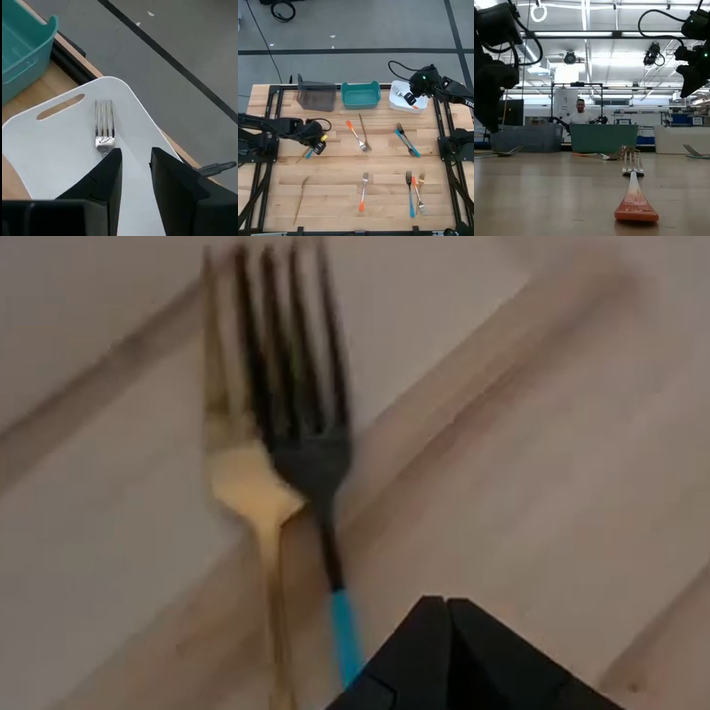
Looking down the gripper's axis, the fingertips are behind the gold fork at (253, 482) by 0.04 m.
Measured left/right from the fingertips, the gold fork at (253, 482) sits 0.04 m to the left.
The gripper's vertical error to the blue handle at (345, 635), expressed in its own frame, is 0.02 m down.
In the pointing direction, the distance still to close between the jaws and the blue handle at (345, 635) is 0.03 m.
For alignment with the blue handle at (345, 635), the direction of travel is left.
